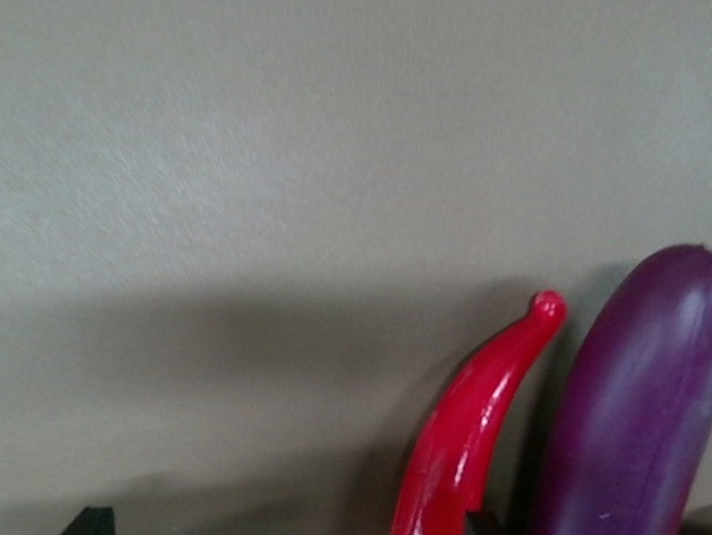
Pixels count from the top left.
depth reading for the chili at x=459, y=461 (cm) = 17
3D distance between the eggplant at x=628, y=444 and the spot at pixel x=499, y=305 (cm) = 6
the eggplant at x=628, y=444 distance from viewpoint (cm) = 16
the spot at pixel x=227, y=81-to-spot at pixel x=709, y=485 depth gap (cm) = 4
